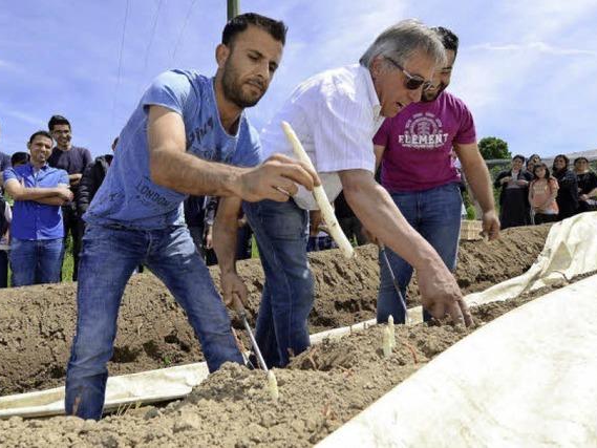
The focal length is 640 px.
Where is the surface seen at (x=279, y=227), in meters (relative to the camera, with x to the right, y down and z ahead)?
(-0.08, 0.01, 2.82)

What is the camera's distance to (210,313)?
8.60 ft

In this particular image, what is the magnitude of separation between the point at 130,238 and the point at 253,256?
343 inches

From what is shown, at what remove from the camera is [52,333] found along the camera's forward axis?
4.52 m

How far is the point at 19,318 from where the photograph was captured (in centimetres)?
448

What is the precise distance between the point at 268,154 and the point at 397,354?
1.14 metres

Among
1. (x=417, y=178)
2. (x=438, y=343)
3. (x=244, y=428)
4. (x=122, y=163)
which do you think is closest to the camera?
(x=244, y=428)

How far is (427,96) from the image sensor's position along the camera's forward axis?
352 cm

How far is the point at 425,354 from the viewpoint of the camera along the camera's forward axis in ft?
6.67

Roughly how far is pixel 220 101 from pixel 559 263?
5684mm

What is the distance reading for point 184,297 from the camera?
266cm

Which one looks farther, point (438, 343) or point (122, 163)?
point (122, 163)

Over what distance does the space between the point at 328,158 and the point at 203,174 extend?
2.13ft

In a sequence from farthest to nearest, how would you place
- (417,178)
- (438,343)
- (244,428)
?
(417,178) > (438,343) > (244,428)

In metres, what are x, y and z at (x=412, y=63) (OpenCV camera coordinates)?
(0.43, -0.60, 2.40)

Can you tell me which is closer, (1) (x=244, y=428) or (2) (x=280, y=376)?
(1) (x=244, y=428)

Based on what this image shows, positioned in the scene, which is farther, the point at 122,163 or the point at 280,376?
the point at 122,163

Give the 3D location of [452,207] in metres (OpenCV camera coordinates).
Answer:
(0.91, -0.10, 3.78)

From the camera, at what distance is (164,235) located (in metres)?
2.62

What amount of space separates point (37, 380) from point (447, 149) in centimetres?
314

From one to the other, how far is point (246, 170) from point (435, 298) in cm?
83

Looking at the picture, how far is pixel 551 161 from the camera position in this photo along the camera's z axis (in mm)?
24432

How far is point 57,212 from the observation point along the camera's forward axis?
5.23 metres
